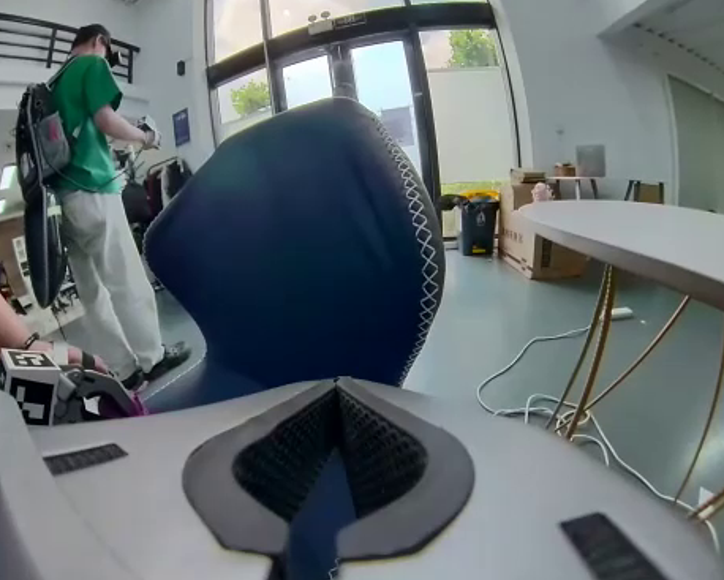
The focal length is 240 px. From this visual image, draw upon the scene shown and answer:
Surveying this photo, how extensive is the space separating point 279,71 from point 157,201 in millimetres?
2113

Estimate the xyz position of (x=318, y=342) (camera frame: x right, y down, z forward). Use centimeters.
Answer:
(-4.6, 5.7, 25.4)

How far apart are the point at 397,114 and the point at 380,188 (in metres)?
2.63

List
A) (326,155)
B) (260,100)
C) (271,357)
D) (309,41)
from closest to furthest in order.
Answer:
(326,155), (271,357), (309,41), (260,100)

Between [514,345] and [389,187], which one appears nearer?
[389,187]

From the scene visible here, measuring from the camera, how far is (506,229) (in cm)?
192.8

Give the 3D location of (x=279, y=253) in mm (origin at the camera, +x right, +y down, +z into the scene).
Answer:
(-86, -37, 238)

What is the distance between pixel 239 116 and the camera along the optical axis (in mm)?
2296

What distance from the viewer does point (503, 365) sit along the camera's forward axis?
889 millimetres

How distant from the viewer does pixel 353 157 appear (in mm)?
193

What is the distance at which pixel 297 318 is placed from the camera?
9.97 inches

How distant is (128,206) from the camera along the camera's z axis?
1749 millimetres

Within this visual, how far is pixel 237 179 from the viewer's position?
24.8 cm

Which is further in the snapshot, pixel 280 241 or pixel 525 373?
pixel 525 373

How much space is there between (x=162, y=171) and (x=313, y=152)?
125.91 inches

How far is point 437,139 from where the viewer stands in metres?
2.17

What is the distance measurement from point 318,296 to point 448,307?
4.247ft

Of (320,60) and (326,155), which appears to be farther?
(320,60)

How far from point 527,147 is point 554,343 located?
2.00m

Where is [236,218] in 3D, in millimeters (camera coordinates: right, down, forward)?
(-147, -82, 250)

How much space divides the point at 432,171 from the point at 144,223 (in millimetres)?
3204

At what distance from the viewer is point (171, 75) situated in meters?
1.80

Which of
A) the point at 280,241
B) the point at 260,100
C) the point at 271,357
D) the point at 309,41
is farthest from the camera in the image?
the point at 260,100
